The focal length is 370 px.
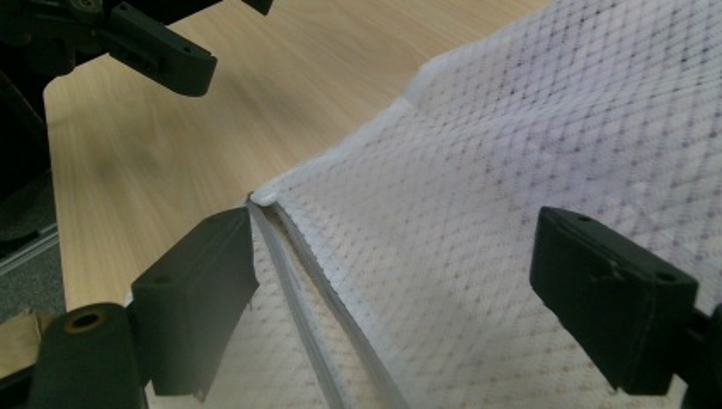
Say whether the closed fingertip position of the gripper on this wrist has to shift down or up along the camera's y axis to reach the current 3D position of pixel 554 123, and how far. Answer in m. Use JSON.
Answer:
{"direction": "up", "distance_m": 0.044}

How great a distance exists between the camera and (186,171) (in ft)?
0.790

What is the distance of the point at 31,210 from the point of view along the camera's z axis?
1212 millimetres

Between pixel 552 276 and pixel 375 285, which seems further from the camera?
pixel 375 285

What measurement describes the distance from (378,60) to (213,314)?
9.50 inches

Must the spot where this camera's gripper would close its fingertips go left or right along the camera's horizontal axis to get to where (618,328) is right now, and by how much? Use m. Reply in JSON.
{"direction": "right", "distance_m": 0.038}

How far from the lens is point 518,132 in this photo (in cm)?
18.1

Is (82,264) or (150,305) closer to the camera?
(150,305)

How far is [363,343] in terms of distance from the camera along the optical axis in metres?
0.155

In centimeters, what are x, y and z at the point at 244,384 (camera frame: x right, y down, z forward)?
(-4.8, 7.5, 15.3)

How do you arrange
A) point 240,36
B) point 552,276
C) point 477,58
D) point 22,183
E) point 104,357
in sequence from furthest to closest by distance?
point 22,183 > point 240,36 > point 477,58 > point 552,276 > point 104,357

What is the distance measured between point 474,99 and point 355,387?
0.157 m

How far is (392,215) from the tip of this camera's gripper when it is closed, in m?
0.076

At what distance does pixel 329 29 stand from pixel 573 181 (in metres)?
0.238

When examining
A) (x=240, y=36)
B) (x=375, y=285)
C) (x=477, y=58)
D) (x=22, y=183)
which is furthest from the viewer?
(x=22, y=183)

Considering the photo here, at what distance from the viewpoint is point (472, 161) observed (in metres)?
0.186

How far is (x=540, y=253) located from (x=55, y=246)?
4.639 feet

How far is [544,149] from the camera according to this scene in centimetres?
17.1

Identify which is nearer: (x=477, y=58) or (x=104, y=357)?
(x=104, y=357)

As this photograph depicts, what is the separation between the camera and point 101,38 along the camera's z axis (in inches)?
5.98

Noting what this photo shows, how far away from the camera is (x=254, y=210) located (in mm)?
207

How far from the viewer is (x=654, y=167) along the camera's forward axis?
0.144m

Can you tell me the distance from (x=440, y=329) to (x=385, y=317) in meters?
0.024

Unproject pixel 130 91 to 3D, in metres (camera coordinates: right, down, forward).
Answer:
(-0.195, -0.096, 0.312)

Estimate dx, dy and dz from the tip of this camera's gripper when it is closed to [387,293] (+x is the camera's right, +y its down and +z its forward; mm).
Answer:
(3, 34, 53)

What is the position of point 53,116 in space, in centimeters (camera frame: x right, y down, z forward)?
(-25.8, -7.3, 30.8)

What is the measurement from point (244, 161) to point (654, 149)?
0.212 m
